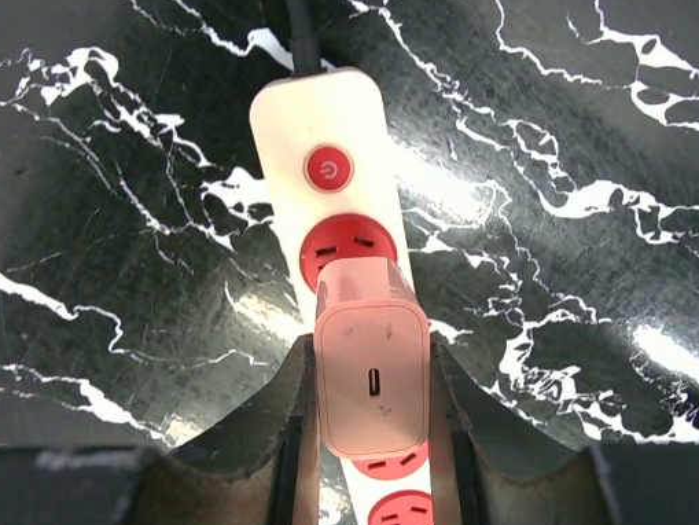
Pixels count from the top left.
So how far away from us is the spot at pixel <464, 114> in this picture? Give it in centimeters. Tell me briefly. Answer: The spot at pixel <464, 114> sits about 21.7 cm away.
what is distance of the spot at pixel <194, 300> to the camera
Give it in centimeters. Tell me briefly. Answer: 23.9 cm, roughly.
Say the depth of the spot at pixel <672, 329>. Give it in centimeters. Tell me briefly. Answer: 25.4 cm, roughly.
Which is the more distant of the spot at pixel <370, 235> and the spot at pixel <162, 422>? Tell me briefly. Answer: Probably the spot at pixel <162, 422>.
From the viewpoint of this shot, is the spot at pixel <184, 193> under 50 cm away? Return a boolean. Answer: true
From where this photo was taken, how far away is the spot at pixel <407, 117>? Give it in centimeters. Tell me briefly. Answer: That's 21.6 cm.
